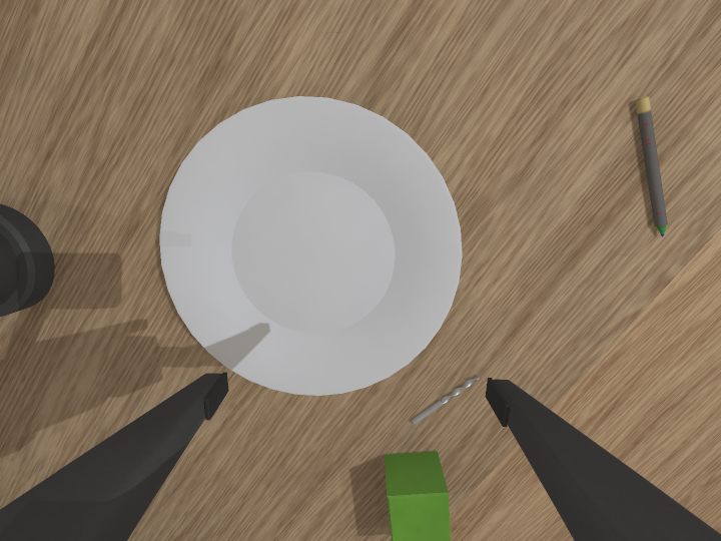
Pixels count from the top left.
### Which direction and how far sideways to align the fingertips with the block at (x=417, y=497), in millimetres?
Right: 45 millimetres.

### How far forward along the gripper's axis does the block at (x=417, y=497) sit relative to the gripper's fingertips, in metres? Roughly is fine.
0.12 metres.

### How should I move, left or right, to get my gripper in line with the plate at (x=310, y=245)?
Left.

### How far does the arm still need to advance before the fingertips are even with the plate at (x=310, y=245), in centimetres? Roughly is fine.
17 centimetres.

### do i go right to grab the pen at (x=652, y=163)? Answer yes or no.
Yes.

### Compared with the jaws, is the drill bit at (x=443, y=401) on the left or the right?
Right.

